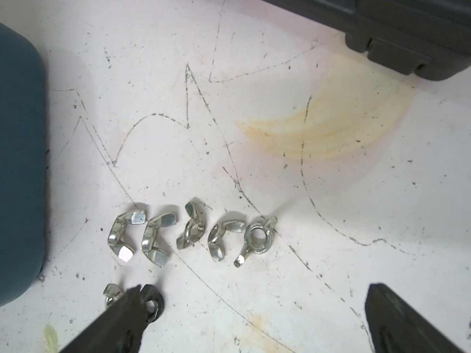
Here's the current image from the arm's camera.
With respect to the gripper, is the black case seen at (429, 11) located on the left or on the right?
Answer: Right.
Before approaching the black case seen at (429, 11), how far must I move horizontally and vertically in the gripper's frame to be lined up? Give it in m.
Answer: 0.079 m to the right, 0.097 m up.
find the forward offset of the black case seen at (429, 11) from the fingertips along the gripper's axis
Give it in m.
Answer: About 0.065 m.
